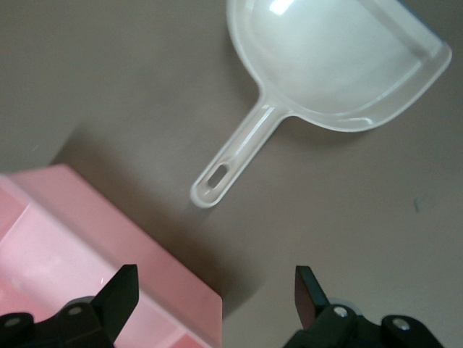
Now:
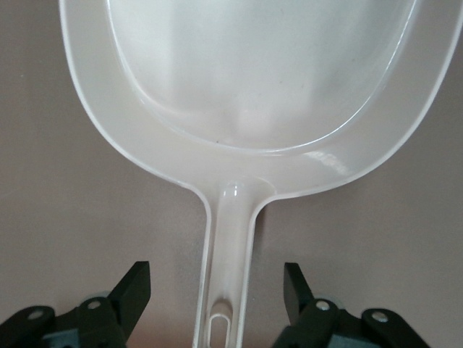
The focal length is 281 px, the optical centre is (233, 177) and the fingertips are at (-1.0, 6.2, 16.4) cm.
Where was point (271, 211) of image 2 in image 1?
[279, 142]
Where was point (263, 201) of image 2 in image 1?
[288, 114]
